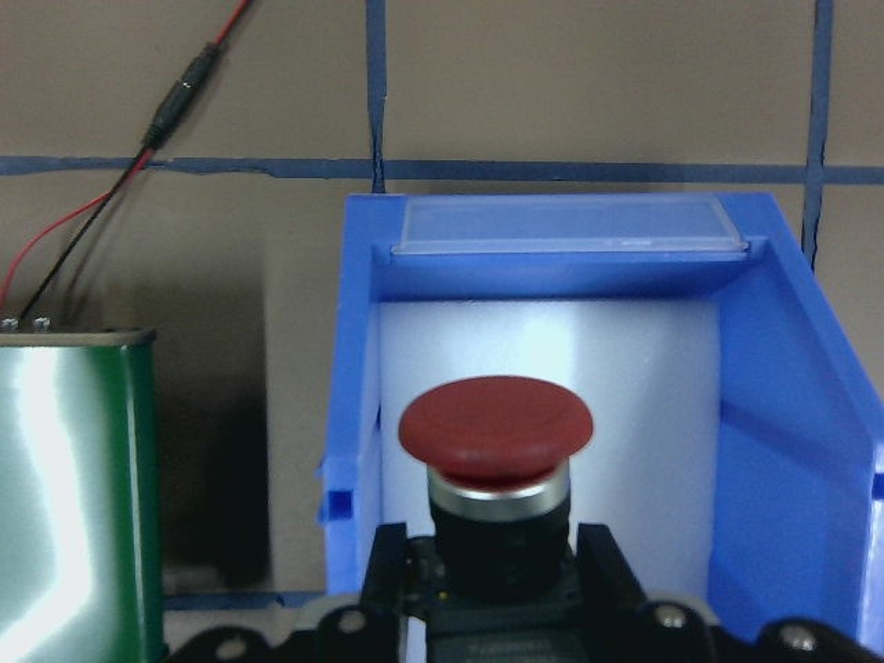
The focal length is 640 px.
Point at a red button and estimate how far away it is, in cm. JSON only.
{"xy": [492, 431], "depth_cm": 13.2}
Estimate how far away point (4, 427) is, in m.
0.274
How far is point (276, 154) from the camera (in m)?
0.336
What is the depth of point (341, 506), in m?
0.219
